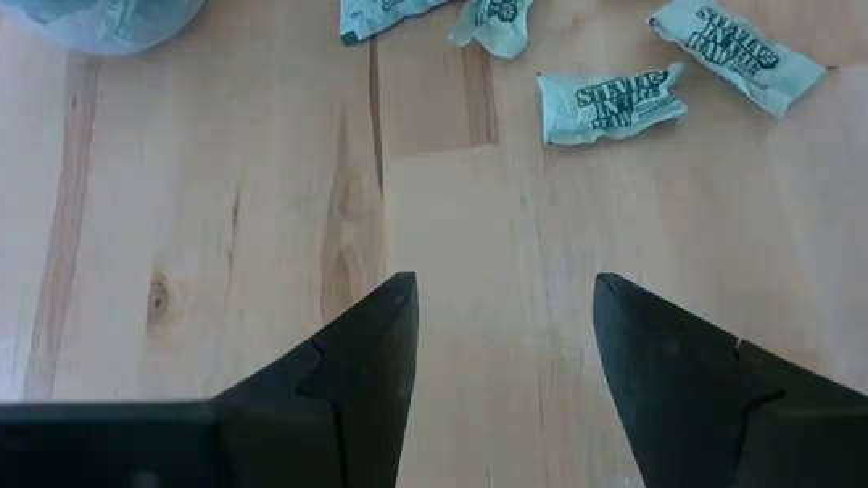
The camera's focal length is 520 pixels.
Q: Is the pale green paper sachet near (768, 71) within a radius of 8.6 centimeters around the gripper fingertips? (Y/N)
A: N
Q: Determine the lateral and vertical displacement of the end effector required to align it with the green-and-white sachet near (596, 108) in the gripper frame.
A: It's 3.6 centimeters to the right and 2.6 centimeters up.
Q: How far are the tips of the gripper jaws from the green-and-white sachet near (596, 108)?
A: 9.1 centimeters away.
